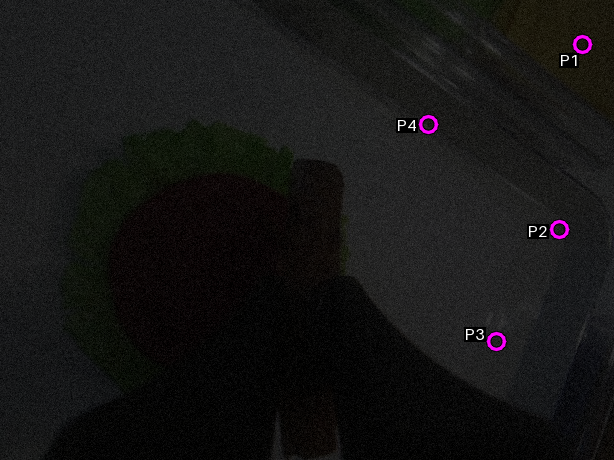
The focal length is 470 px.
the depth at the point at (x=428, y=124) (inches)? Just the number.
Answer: 10
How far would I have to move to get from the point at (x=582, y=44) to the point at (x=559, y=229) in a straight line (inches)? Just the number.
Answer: 4
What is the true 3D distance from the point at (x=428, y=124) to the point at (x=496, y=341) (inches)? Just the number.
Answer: 5
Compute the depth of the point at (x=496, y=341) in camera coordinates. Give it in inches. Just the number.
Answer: 11
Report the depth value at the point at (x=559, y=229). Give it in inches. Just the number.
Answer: 11
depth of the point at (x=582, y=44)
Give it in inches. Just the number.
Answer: 10
